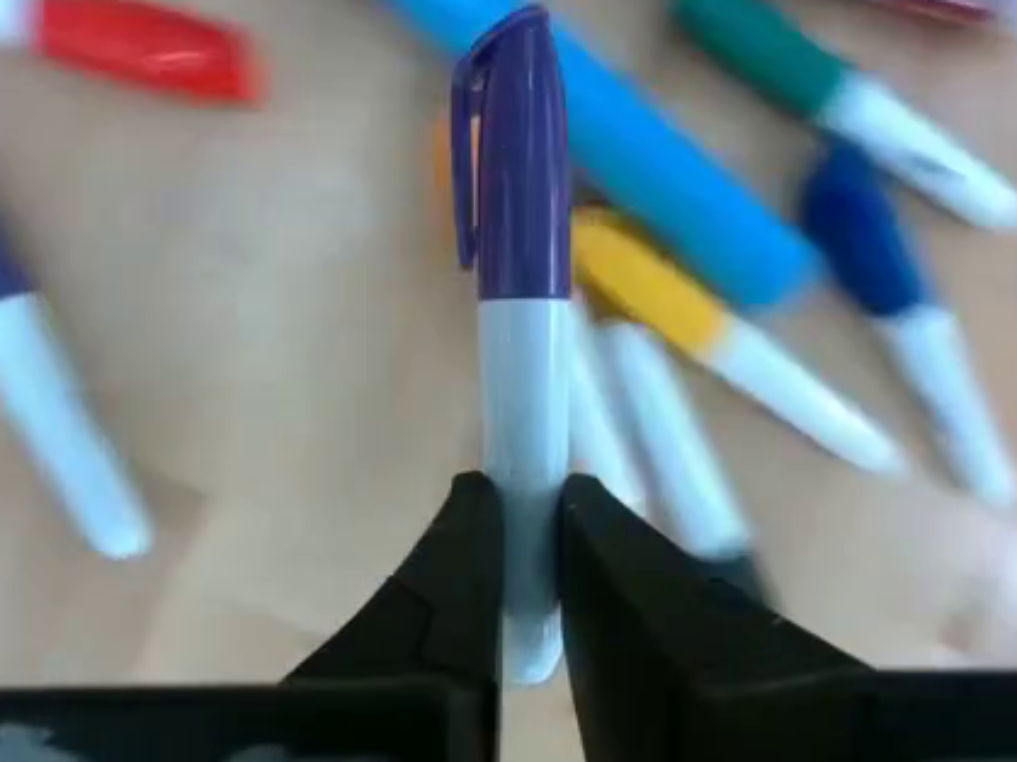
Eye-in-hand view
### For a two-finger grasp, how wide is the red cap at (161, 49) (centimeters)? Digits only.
1.3

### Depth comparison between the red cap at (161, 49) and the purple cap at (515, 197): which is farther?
red cap

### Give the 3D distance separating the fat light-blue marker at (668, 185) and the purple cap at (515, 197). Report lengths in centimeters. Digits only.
5.1

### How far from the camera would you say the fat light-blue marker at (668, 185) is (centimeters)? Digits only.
14.2

